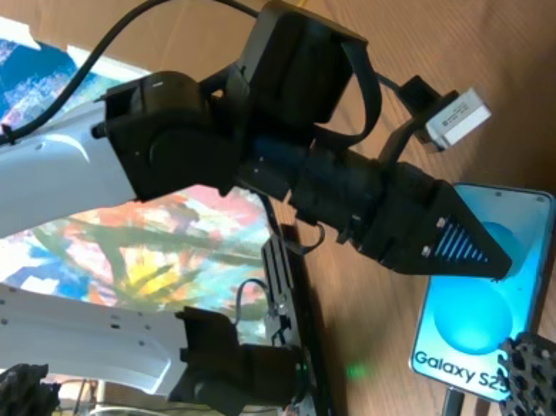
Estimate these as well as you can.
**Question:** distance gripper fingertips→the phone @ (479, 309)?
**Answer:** 27.0 centimetres.

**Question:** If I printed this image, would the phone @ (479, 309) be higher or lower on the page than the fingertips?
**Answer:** Higher.

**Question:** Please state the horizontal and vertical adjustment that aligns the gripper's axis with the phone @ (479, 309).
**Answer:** 15.1 centimetres to the right, 11.8 centimetres down.

